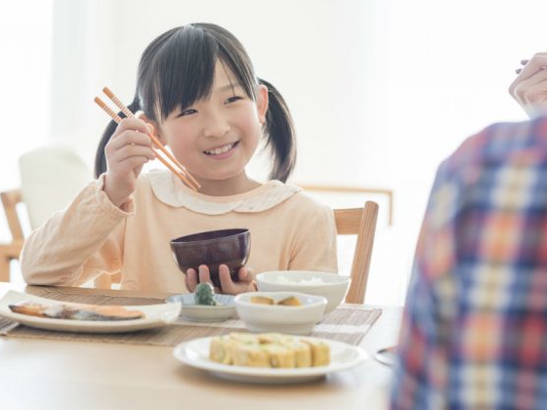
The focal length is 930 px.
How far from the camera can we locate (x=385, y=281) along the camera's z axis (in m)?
2.94

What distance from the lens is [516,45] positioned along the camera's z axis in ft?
15.5

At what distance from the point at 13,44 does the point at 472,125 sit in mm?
2362

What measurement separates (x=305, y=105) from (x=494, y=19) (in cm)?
114

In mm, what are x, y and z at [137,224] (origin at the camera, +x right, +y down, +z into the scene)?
(-260, 36, 1770)

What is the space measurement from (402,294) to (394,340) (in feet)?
6.65

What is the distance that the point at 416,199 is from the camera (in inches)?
196

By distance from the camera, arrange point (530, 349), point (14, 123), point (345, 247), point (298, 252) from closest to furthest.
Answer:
point (530, 349) → point (298, 252) → point (345, 247) → point (14, 123)

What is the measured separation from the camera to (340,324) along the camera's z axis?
48.0 inches

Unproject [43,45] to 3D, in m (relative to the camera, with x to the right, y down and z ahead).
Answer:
(-1.20, -0.83, 4.83)

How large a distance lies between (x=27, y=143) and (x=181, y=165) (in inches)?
127

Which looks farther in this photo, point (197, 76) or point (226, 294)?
point (197, 76)

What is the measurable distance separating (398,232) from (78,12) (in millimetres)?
2158

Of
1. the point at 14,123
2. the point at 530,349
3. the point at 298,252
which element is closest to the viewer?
the point at 530,349

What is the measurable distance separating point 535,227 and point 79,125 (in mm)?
4834

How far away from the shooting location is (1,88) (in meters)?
4.54

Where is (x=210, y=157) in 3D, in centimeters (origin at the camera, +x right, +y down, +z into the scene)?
(-11, -9, 169)

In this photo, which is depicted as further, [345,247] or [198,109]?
[345,247]

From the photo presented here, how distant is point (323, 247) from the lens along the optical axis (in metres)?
1.74

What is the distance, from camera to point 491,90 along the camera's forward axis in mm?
4776

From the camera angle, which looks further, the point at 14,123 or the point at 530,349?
the point at 14,123

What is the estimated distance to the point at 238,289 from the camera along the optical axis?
4.52 ft

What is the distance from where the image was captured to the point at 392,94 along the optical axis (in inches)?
200
